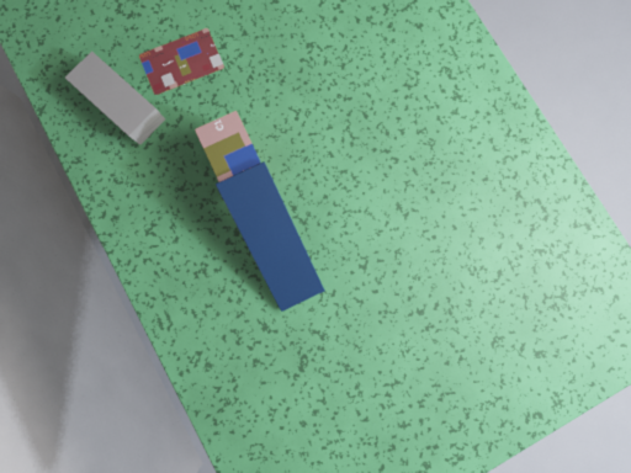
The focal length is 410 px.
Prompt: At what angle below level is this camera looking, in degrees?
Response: 83

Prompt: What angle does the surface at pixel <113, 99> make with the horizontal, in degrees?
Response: 0

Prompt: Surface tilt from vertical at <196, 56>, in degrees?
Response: 90

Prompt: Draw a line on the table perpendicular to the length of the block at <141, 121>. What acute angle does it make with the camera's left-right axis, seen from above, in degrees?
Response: 48

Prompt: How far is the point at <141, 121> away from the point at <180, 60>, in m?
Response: 0.09

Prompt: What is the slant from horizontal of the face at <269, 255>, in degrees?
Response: 23

